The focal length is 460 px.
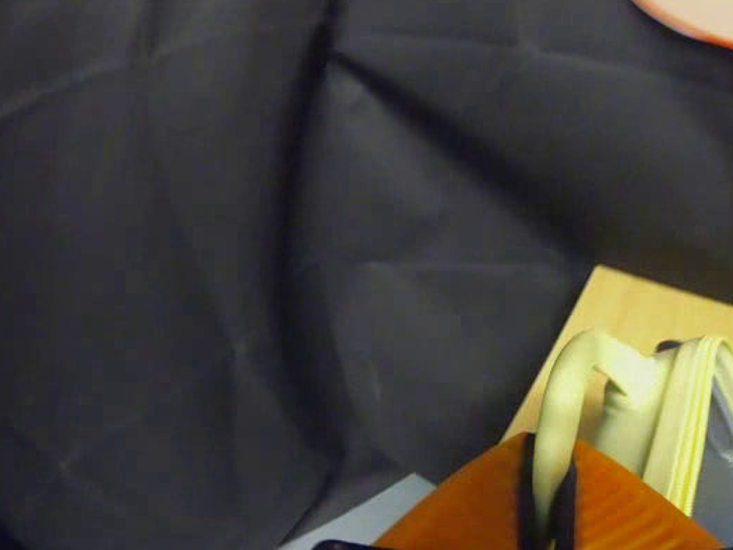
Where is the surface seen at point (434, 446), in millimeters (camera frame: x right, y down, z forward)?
(117, 410, 886)

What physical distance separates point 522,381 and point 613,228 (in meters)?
0.36

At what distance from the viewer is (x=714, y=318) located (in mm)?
488

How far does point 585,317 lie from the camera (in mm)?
546

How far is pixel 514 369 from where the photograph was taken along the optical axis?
738 millimetres

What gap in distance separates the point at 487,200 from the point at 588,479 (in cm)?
57.9

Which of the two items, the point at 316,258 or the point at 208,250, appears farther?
the point at 316,258

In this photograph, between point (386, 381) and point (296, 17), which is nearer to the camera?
point (296, 17)

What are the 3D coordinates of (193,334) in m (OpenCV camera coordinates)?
(-0.245, 0.090, 0.581)

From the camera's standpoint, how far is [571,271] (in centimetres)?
64.1

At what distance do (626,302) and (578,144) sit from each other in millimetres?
268

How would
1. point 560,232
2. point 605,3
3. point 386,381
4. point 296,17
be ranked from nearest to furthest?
1. point 605,3
2. point 296,17
3. point 560,232
4. point 386,381

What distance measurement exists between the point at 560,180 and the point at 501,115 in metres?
0.13

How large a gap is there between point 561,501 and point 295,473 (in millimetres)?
853

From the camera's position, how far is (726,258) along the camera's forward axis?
1.472ft

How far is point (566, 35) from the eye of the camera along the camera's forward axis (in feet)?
1.33

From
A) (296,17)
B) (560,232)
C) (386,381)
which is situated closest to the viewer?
(296,17)

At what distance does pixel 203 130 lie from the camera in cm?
49.1

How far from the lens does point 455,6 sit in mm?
464

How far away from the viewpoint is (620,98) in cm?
41.2

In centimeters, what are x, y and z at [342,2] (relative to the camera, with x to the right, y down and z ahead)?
(-7.6, -42.1, 52.9)

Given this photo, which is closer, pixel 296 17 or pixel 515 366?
pixel 296 17

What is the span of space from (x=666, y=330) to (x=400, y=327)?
1.443 feet
